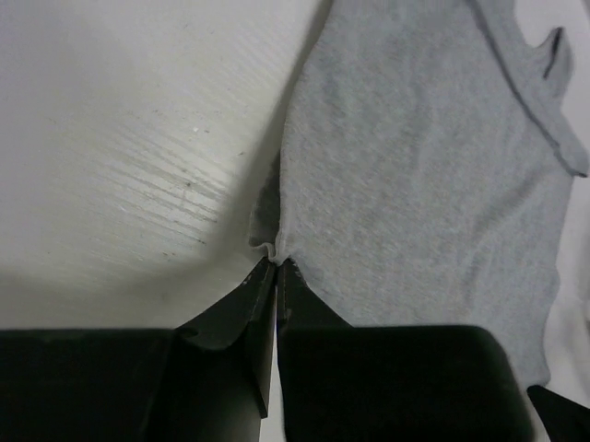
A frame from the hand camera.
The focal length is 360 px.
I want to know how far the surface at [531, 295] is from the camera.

approximately 35.7 centimeters

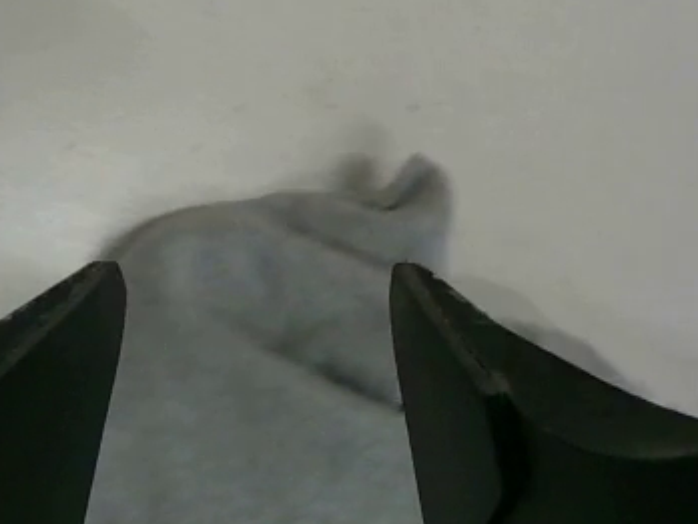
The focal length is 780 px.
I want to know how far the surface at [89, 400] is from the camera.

approximately 12.5 centimeters

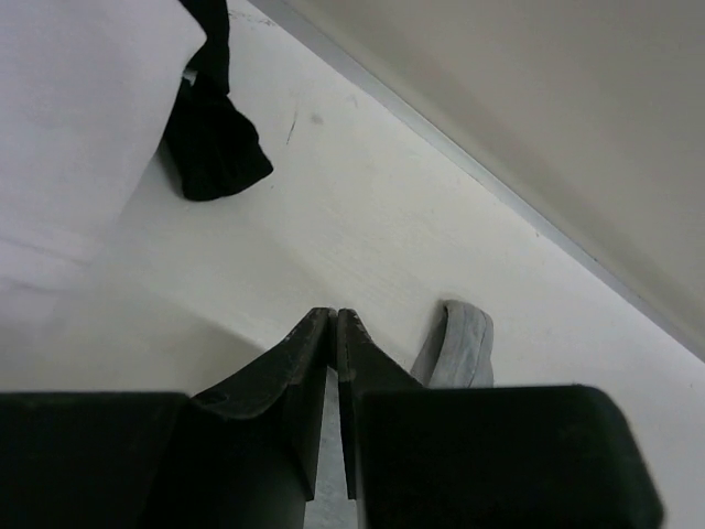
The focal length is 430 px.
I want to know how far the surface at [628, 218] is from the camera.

approximately 34.6 centimeters

